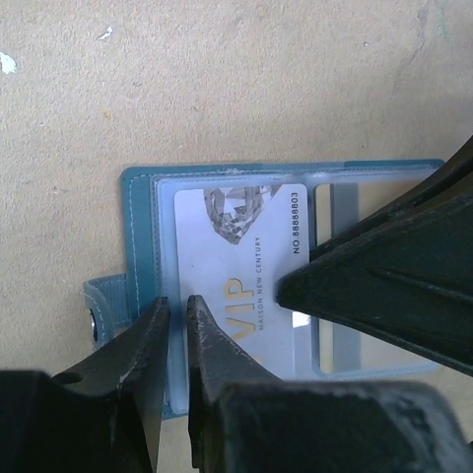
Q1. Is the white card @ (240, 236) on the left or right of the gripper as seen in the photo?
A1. Right.

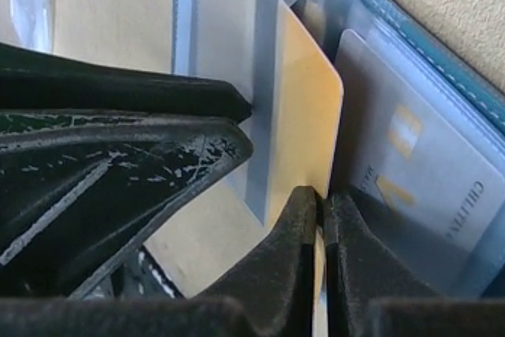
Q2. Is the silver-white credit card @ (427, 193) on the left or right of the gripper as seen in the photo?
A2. Right.

